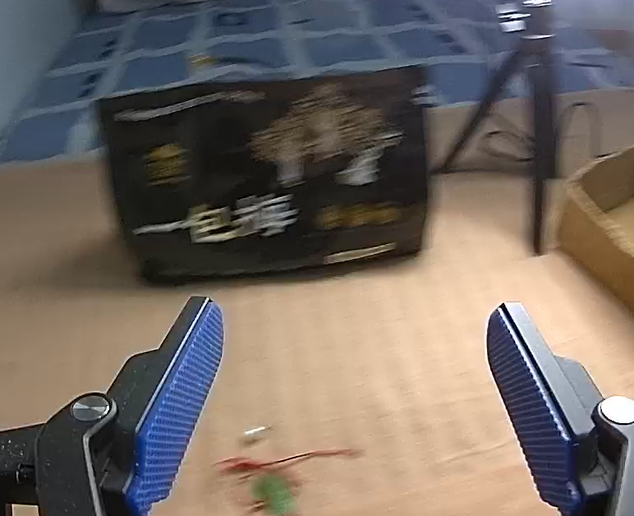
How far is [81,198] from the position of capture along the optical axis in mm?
462

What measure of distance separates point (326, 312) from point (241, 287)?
0.225ft

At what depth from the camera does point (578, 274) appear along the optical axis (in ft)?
1.218

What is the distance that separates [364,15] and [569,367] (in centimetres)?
89.0

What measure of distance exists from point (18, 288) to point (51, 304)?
0.042 metres

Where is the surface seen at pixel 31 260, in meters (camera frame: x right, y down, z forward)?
(-0.256, 0.010, 0.404)

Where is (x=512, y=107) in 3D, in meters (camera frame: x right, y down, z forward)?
(0.239, -0.180, 0.565)

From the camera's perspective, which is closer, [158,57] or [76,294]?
[76,294]

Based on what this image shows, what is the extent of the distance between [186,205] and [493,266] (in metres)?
0.239

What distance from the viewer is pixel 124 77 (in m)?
0.701

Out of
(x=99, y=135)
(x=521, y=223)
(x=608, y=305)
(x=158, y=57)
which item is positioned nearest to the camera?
(x=99, y=135)

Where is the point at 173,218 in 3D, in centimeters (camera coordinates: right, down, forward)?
(-10.3, -2.6, 35.3)

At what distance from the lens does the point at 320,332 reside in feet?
1.157

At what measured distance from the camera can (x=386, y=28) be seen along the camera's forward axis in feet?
2.600

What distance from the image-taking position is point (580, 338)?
1.073 feet

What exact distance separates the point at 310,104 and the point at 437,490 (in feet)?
0.829

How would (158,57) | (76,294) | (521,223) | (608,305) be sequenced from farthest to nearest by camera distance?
(158,57)
(521,223)
(76,294)
(608,305)

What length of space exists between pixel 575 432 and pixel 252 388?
0.269m

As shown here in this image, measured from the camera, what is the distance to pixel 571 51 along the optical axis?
717mm

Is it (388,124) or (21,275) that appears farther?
(21,275)

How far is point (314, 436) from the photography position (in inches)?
11.62

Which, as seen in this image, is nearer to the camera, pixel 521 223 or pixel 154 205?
pixel 154 205

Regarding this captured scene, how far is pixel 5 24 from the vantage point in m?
0.612
